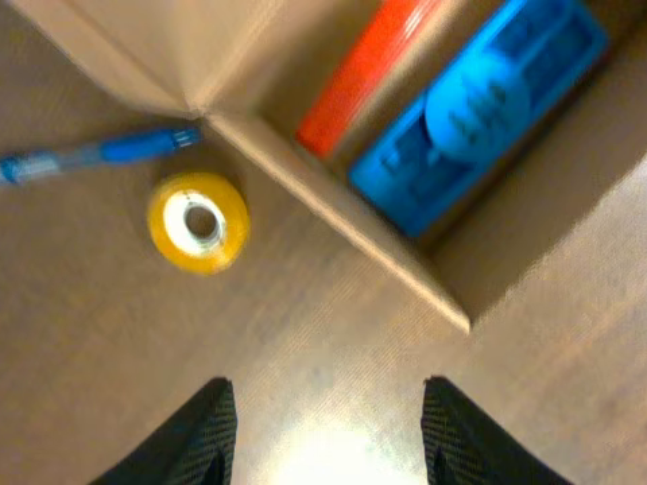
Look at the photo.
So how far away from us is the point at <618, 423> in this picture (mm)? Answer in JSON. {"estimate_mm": 303}
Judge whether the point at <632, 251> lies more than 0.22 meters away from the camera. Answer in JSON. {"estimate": true}
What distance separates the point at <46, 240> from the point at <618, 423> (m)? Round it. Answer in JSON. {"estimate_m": 0.41}
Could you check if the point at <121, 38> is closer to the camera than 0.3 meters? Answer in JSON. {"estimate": true}
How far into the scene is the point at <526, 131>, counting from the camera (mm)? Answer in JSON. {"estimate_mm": 241}
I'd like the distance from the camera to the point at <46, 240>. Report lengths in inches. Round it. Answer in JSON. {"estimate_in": 11}
